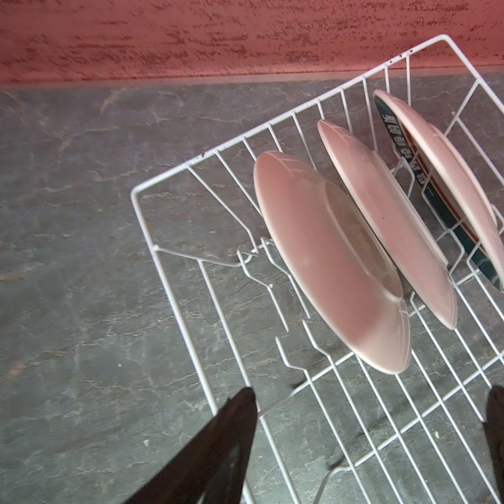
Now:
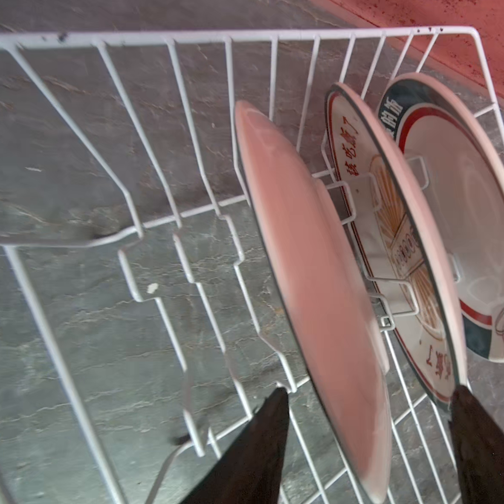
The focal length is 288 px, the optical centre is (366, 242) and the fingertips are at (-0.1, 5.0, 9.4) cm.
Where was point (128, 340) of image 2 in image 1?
[260, 319]
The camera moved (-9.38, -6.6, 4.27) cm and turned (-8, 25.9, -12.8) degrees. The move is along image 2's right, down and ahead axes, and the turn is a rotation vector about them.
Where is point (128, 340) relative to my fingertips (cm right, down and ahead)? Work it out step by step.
Match in image 1: (260, 319)
Lens distortion: small
With the camera's turn undone = (260, 319) rotated by (8, -25.9, 12.8) degrees = (57, 245)
Parallax in y = 245 − 340 = -95 px
Pixels from centre = 245 − 242 = 3 px
Depth = (focal length × move down − pixels from centre × move ahead) ÷ parallax = (288 × (-6.6) − 3 × 4.27) ÷ (-95) = (-1900.8 − 12.81) ÷ (-95) = -1913.61 ÷ (-95) = 20.1 cm
Right of the camera ≈ -16.7 cm
Down from the camera ≈ 6.4 cm
Offset = (right, down, depth) − fingertips = (-16.7, 6.4, 20.1) − (-0.1, 5.0, 9.4) = (-16.6, 1.4, 10.7) cm
Between the fingers? no
